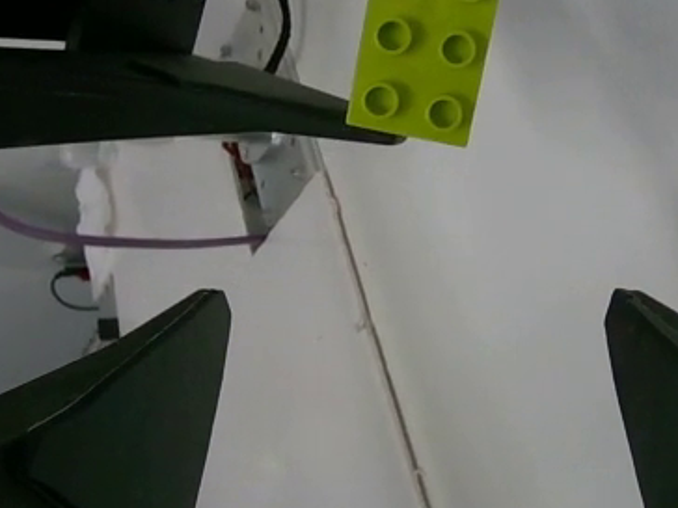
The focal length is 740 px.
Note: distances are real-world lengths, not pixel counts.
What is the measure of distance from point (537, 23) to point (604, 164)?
8.9cm

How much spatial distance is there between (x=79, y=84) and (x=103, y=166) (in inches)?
35.44

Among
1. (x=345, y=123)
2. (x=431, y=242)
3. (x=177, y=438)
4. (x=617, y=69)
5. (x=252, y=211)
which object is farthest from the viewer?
(x=252, y=211)

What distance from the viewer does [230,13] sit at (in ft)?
2.200

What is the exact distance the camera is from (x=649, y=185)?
0.310 metres

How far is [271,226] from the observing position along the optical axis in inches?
24.31

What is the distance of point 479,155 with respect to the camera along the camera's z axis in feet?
1.328

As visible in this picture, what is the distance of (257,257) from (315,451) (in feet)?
0.566

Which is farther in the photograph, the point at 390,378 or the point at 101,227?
the point at 101,227

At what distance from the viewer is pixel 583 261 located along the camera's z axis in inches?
13.47

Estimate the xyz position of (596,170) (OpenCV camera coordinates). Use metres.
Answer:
(0.122, -0.040, 0.335)

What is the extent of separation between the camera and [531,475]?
37.2cm

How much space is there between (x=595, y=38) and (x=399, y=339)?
225 millimetres

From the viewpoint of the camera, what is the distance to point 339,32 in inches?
21.15

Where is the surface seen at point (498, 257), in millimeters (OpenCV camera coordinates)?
(87, 2, 393)

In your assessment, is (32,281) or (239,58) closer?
(239,58)

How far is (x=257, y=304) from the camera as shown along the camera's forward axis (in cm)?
63.6

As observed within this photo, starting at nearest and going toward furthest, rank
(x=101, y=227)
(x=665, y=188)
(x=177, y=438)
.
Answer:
(x=177, y=438) < (x=665, y=188) < (x=101, y=227)

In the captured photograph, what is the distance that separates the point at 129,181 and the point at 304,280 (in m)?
0.466

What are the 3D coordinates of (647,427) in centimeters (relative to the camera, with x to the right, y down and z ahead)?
(5.2, 3.0, 12.1)

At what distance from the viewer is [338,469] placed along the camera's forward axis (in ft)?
1.726

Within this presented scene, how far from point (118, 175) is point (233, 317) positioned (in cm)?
40.7

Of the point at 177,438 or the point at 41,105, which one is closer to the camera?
the point at 177,438
